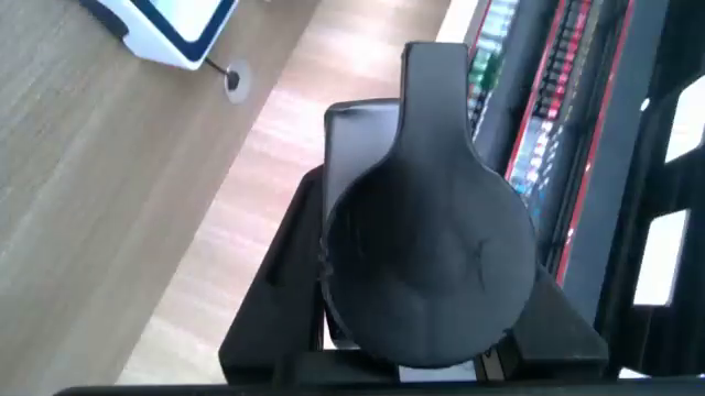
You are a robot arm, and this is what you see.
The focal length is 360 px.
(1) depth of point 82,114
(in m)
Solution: By my estimate, point 82,114 is 0.288 meters from the camera.
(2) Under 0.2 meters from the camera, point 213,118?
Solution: no
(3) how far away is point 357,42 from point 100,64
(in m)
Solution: The distance of point 100,64 from point 357,42 is about 0.344 meters.
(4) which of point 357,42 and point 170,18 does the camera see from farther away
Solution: Of point 357,42 and point 170,18, the more remote from the camera is point 357,42.
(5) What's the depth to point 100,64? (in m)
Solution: The distance between the lens and point 100,64 is 0.288 meters.
